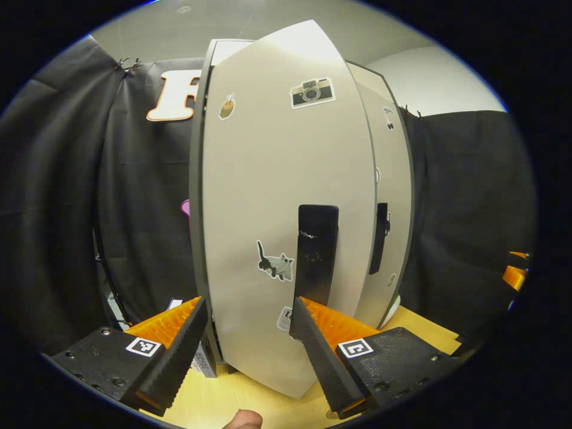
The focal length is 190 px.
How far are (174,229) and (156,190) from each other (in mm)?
164

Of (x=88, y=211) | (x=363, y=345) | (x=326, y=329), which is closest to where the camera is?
(x=363, y=345)

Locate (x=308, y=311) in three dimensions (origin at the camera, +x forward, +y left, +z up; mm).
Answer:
(119, -19, -77)

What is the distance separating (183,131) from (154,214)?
0.336 m

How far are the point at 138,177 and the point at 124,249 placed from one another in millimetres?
290

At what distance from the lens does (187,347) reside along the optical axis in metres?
0.071

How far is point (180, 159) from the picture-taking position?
536mm

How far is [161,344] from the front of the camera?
0.173 feet

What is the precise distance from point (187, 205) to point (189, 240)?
0.448 ft

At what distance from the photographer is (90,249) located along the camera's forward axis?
0.332m

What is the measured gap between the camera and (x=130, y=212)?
18.71 inches

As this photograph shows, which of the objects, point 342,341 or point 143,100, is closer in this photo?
point 342,341

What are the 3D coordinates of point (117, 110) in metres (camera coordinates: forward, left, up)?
(0.384, 0.587, 0.453)

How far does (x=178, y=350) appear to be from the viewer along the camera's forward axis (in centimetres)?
5.9

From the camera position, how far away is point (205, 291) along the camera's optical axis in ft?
0.907

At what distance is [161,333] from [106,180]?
63.9 cm

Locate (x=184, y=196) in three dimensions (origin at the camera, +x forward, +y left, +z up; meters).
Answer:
(0.563, 0.333, 0.071)

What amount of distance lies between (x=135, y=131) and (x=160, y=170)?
0.203 m

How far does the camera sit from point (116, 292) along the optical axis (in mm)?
422

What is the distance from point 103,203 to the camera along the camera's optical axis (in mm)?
401

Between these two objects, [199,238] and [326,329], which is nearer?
[326,329]

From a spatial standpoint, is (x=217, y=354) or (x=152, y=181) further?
(x=152, y=181)

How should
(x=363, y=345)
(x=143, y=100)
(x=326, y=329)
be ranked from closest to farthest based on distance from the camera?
(x=363, y=345) < (x=326, y=329) < (x=143, y=100)
